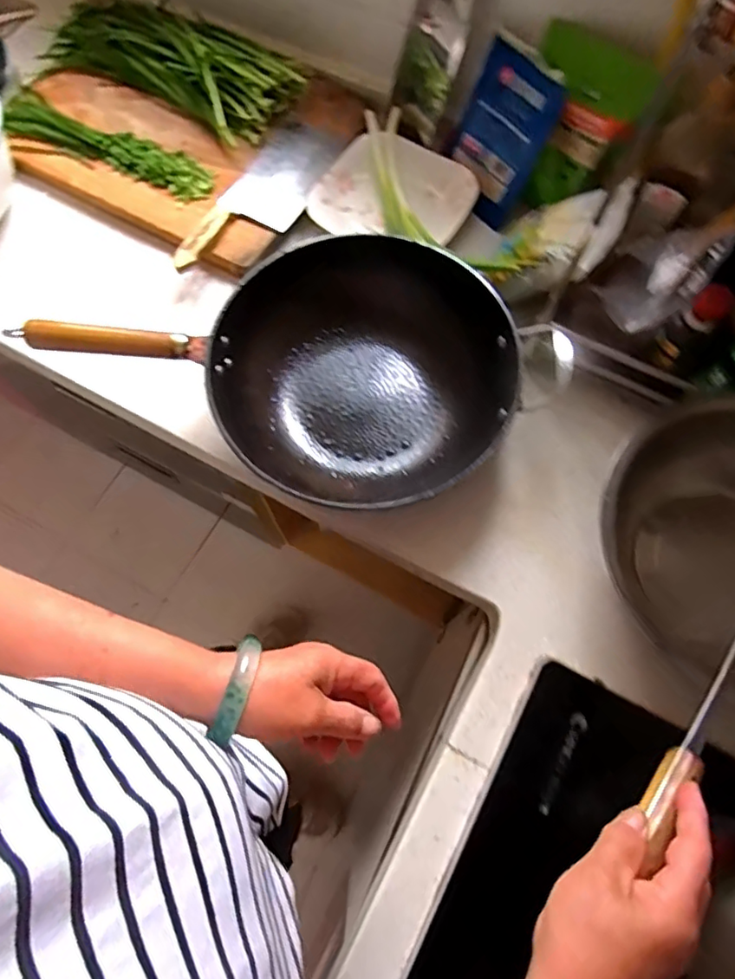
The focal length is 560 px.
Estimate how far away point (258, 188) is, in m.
0.731
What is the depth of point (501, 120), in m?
0.699
